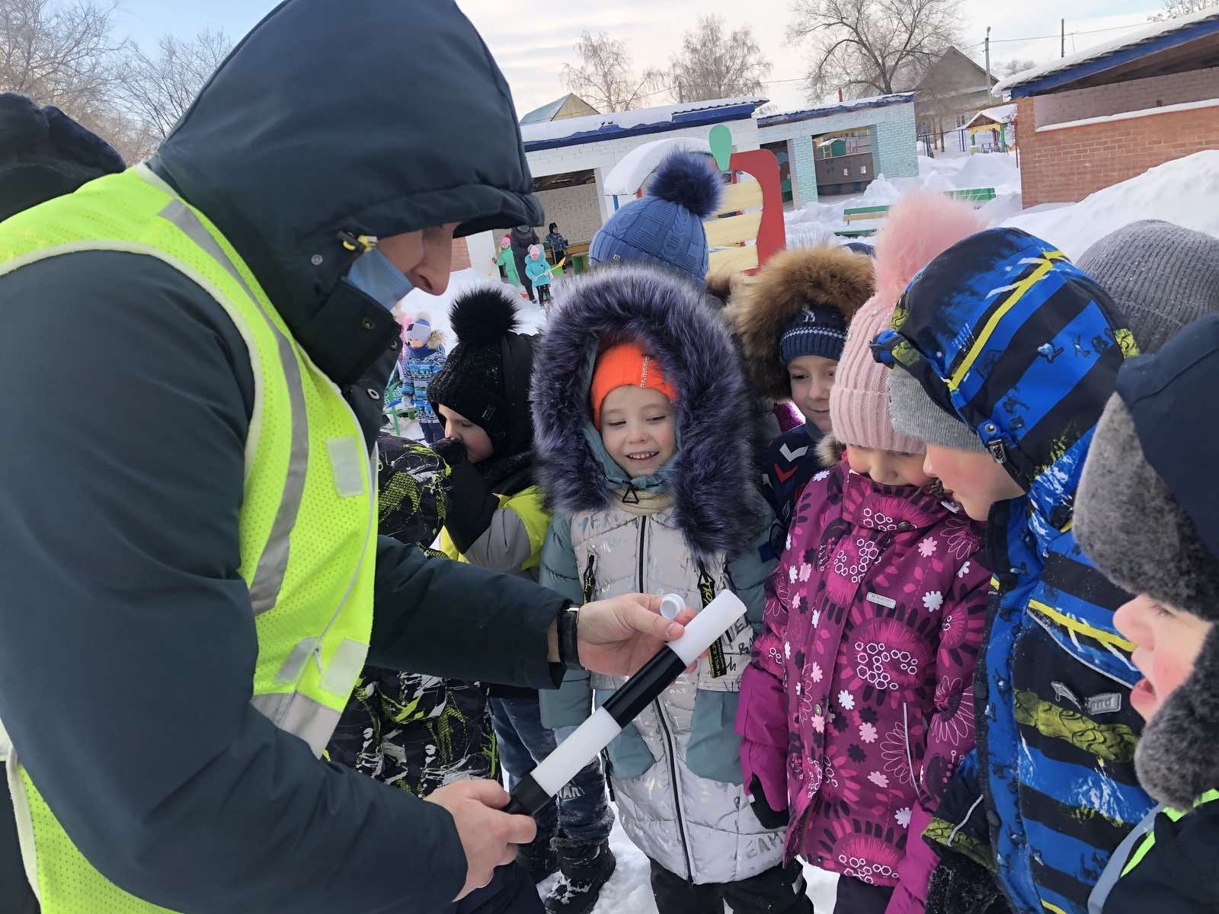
What's the camera's distance to the pink knit hat at 894,272? A rough figure will do. 1232 millimeters
Report the depth value at the blue knit hat with pom-pom at 666,218. A rough figure will do. 1893 millimeters
Work out which of the orange knit hat at 627,375 and the gray knit hat at 926,416 is closer to the camera. the gray knit hat
How far is point 1005,410 from where the picture was taken? A rough figure will do. 982 millimeters
How far is point 1211,640 from where the picture was taken? A rough figure will do. 692 millimeters
